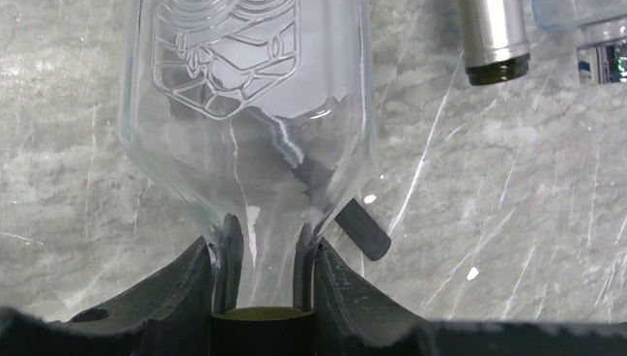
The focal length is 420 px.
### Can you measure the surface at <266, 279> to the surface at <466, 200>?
8.1 in

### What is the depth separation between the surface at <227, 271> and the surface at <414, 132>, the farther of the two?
5.7 in

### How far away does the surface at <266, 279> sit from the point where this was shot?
4.7 in

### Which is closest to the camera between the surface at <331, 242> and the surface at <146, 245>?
the surface at <146, 245>

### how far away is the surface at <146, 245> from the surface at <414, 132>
6.7 in

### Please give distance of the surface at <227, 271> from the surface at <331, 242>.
5.5 in

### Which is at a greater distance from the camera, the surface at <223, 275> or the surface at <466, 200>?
the surface at <466, 200>

